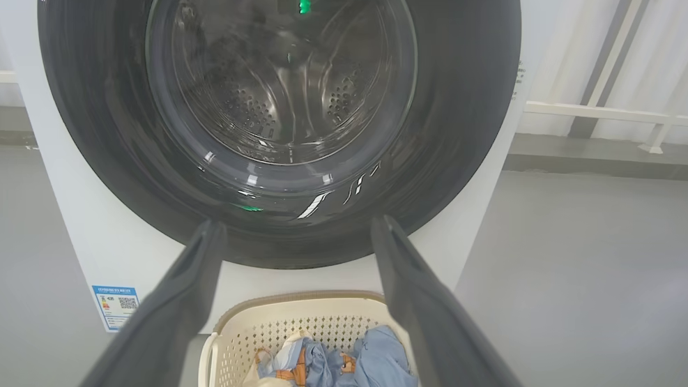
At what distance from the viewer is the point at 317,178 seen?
455 millimetres

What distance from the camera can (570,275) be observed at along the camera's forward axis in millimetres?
837

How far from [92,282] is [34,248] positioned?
1.191 ft

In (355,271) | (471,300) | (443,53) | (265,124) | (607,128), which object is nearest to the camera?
(443,53)

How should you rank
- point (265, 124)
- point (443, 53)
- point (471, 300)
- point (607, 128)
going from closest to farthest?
point (443, 53) → point (265, 124) → point (471, 300) → point (607, 128)

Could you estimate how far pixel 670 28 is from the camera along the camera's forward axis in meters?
1.188

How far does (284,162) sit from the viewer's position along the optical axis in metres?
0.455

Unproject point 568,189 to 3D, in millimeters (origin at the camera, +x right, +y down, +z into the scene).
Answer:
(718, -16, 1180)

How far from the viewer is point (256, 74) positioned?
0.389m

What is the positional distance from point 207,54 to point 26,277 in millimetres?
625

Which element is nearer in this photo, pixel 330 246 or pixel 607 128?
pixel 330 246

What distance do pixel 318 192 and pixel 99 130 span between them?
0.257 metres

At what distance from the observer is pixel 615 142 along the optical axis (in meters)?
1.443

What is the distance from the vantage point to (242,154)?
437mm

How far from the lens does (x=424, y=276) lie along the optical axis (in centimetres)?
8.4

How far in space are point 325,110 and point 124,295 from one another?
41.0 centimetres

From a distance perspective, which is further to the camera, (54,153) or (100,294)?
(100,294)

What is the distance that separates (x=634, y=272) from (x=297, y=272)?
2.678ft

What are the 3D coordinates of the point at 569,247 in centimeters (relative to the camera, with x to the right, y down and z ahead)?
(55.5, 13.3, 92.1)

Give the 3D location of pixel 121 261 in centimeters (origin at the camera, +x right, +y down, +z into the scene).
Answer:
(-31.3, 9.7, 46.1)

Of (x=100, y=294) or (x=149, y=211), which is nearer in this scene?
(x=149, y=211)

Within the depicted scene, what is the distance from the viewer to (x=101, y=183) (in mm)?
390

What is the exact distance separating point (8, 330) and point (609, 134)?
6.391ft
